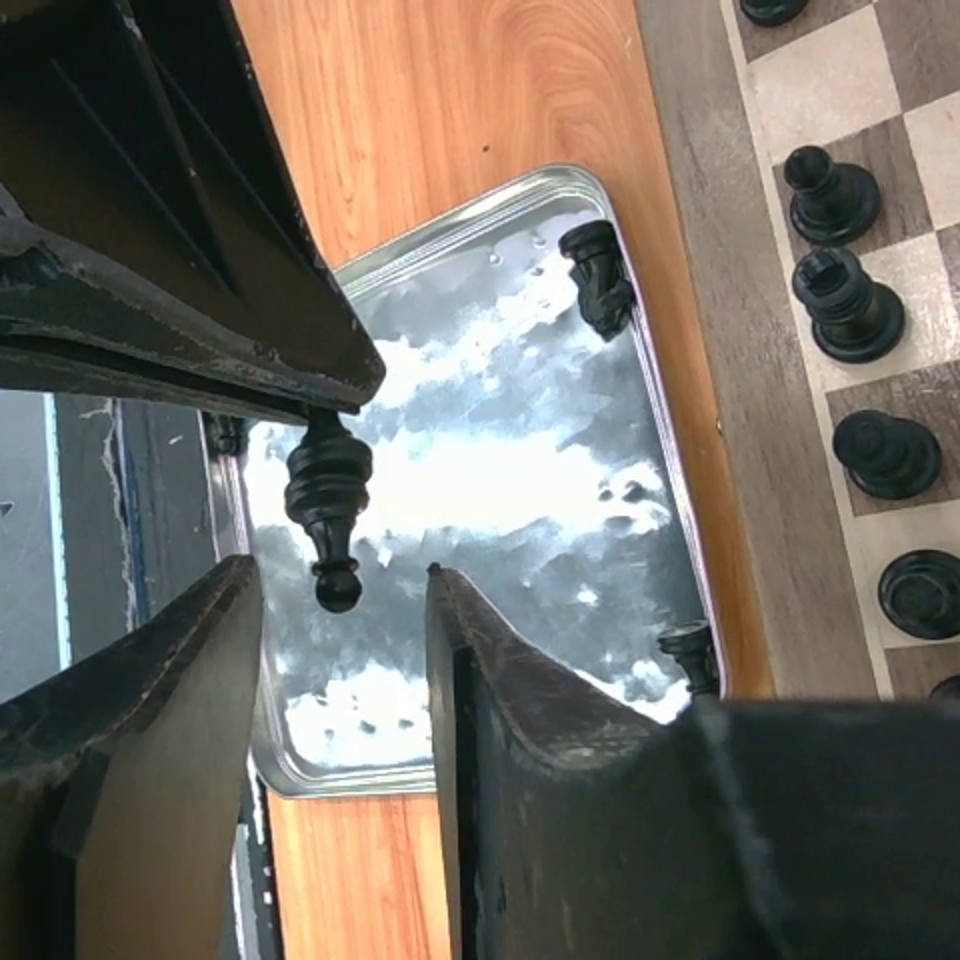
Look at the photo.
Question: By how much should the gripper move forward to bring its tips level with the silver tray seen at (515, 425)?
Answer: 111mm.

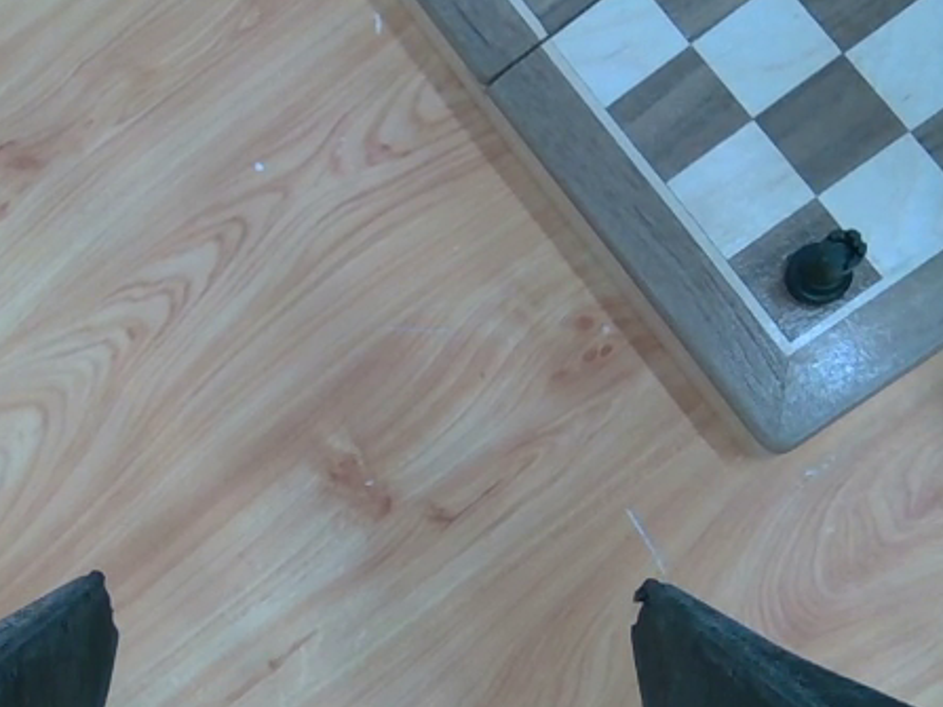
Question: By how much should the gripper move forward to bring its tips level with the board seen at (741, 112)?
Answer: 174mm.

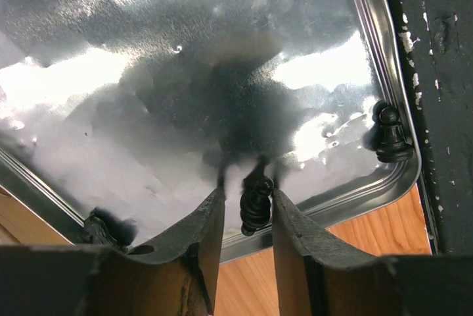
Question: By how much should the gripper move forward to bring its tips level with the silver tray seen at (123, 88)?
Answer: 24mm.

